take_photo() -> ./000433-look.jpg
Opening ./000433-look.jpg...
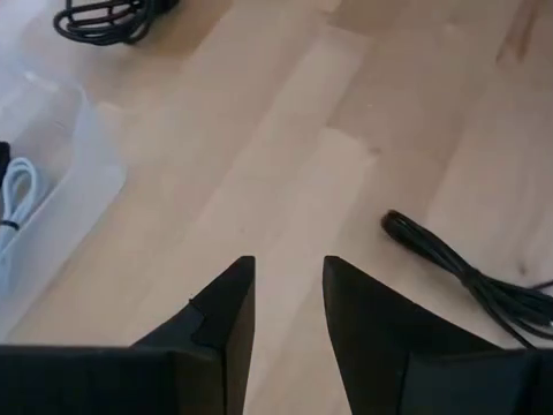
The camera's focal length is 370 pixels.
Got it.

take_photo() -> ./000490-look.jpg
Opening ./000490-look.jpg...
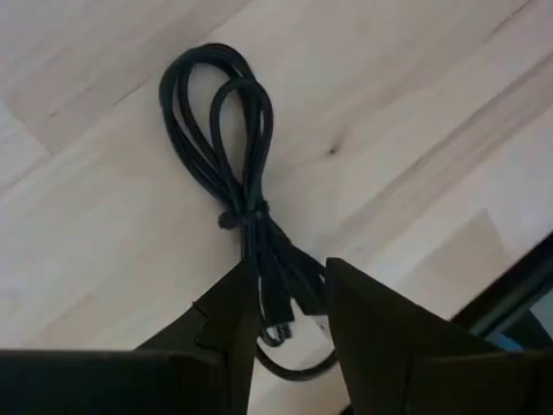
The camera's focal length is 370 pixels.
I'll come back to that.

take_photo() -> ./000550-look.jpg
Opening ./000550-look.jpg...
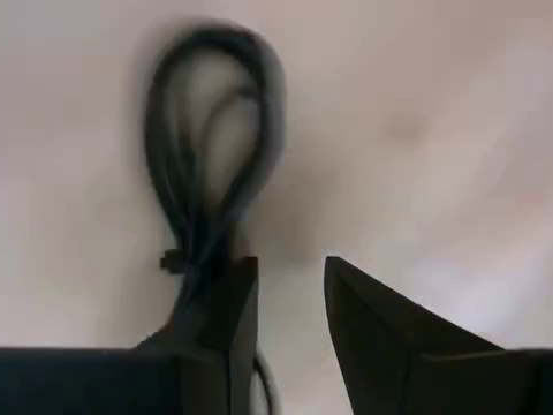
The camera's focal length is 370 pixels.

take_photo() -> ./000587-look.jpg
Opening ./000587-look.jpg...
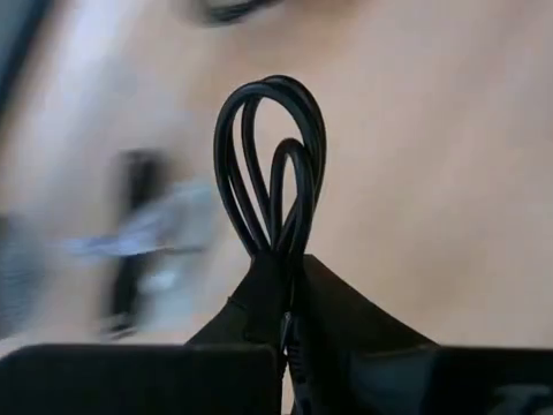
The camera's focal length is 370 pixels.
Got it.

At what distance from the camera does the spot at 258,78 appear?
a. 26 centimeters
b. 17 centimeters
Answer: a.
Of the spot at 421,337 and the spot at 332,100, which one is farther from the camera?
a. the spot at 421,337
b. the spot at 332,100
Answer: b.
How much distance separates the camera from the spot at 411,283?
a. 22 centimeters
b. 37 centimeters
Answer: a.
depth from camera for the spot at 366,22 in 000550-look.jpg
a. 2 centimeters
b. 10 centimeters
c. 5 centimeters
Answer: b.
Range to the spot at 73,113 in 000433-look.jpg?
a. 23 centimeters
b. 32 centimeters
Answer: b.
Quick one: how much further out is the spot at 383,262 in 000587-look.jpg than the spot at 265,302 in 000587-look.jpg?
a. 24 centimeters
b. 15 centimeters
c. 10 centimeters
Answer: b.
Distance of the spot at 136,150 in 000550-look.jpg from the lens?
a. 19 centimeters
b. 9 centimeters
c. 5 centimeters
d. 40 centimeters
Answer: b.
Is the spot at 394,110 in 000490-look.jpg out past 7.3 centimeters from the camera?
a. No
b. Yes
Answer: b.
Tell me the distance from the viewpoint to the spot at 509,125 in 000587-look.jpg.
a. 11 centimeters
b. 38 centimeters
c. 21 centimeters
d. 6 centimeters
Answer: c.
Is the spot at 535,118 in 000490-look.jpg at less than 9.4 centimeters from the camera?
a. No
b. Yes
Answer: a.
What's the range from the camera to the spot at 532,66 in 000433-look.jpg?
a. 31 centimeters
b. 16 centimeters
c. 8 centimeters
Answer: a.
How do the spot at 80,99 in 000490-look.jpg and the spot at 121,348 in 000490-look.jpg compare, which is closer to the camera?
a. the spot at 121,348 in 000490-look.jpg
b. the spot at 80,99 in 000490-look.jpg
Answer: b.
